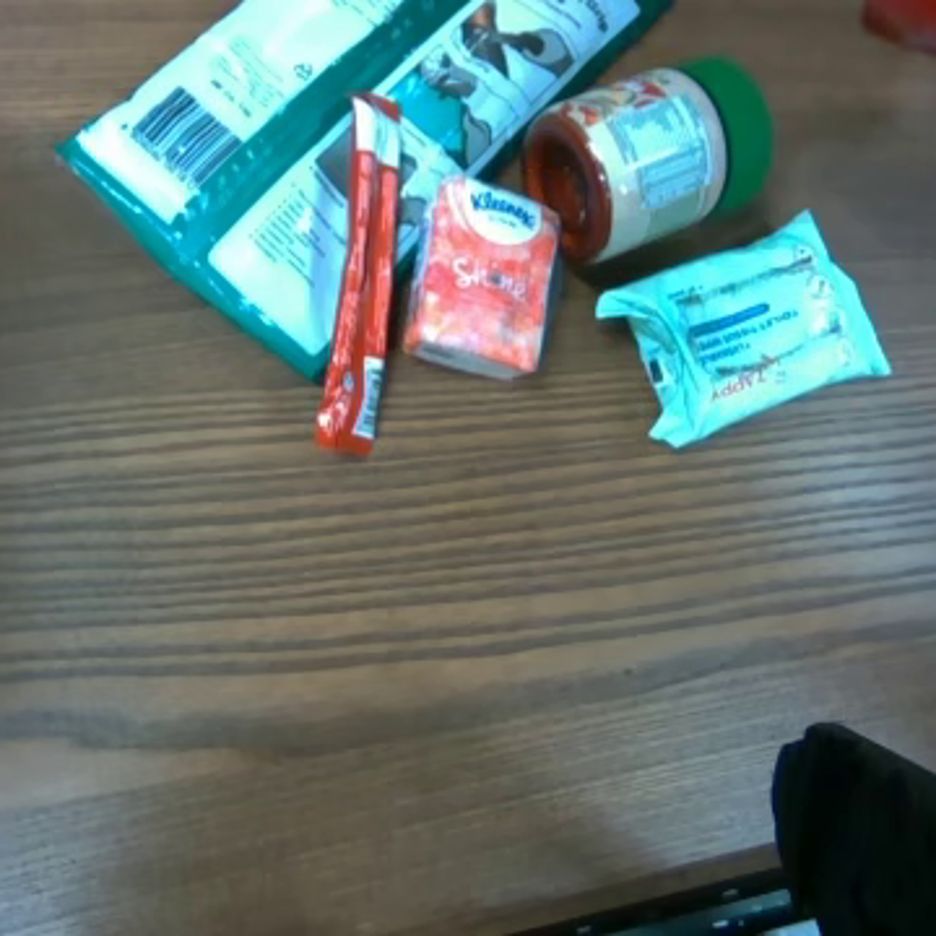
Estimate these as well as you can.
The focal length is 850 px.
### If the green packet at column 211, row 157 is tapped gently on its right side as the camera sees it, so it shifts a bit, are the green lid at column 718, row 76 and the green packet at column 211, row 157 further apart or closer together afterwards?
Further apart

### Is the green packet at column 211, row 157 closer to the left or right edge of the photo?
Left

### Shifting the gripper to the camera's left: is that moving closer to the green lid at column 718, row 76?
No

